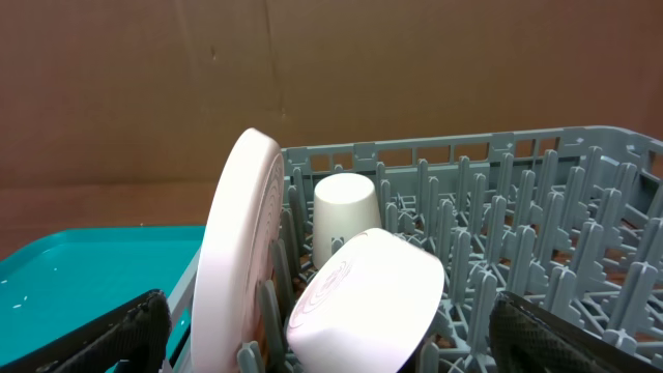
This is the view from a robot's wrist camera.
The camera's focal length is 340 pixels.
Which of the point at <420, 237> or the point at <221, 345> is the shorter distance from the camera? point at <221, 345>
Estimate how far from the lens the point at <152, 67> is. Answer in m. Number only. 0.581
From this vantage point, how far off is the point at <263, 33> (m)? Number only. 0.537
